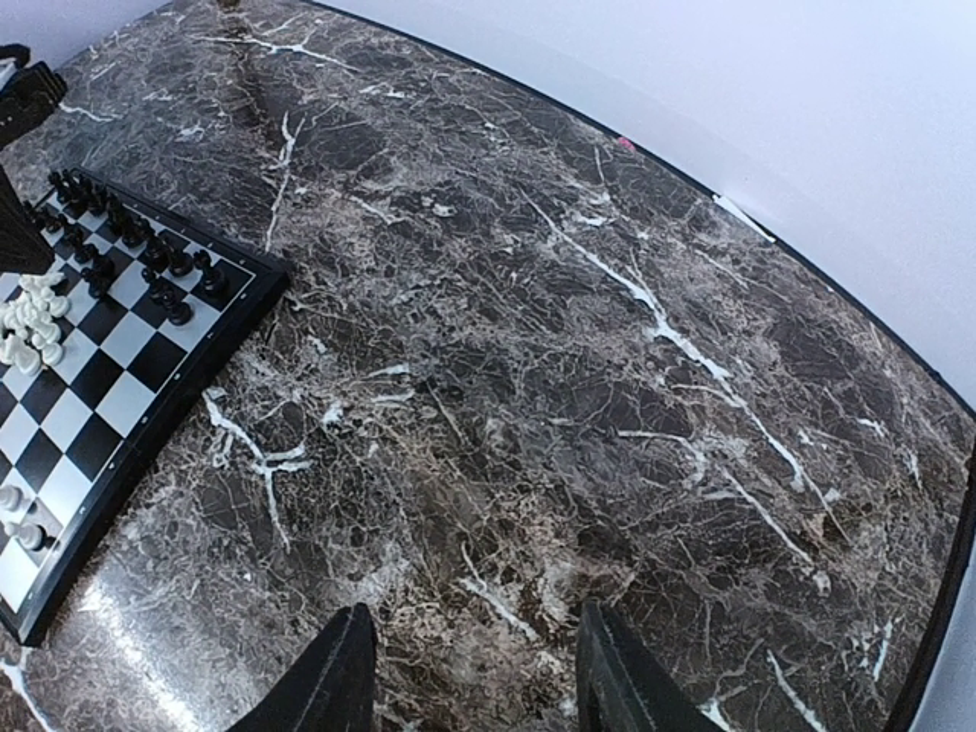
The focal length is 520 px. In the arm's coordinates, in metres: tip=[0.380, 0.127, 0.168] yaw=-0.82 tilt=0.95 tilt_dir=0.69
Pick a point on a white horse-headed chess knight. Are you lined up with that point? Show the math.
White horse-headed chess knight: pixel (28, 328)
Going straight down, the gripper lands at: (451, 631)
Offset right in the image: about -0.303 m
Offset up in the image: about 0.158 m
Image right, in the arm's axes = (cos(yaw), sin(yaw)) = (cos(-0.82), sin(-0.82)) = (0.682, -0.731)
Image up, in the arm's axes = (-sin(yaw), cos(yaw)) = (0.731, 0.682)
Move = offset right * image right + offset up * image up = -0.303 * (0.682, -0.731) + 0.158 * (0.731, 0.682) = (-0.091, 0.329) m
Target = tip + move = (0.380, 0.127) + (-0.091, 0.329) = (0.289, 0.456) m
Distance to move = sqrt((-0.091)^2 + 0.329^2) = 0.341 m
Lined up (within 0.02 m)? 0.341 >= 0.02, so no
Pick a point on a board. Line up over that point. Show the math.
Board: pixel (86, 426)
Going straight down, the gripper lands at: (451, 631)
Offset right in the image: about -0.219 m
Offset up in the image: about 0.091 m
Image right, in the arm's axes = (cos(yaw), sin(yaw)) = (cos(-0.82), sin(-0.82)) = (0.682, -0.731)
Image up, in the arm's axes = (-sin(yaw), cos(yaw)) = (0.731, 0.682)
Move = offset right * image right + offset up * image up = -0.219 * (0.682, -0.731) + 0.091 * (0.731, 0.682) = (-0.083, 0.222) m
Target = tip + move = (0.380, 0.127) + (-0.083, 0.222) = (0.297, 0.349) m
Distance to move = sqrt((-0.083)^2 + 0.222^2) = 0.237 m
Lined up to begin with (within 0.02 m)? 0.237 >= 0.02, so no
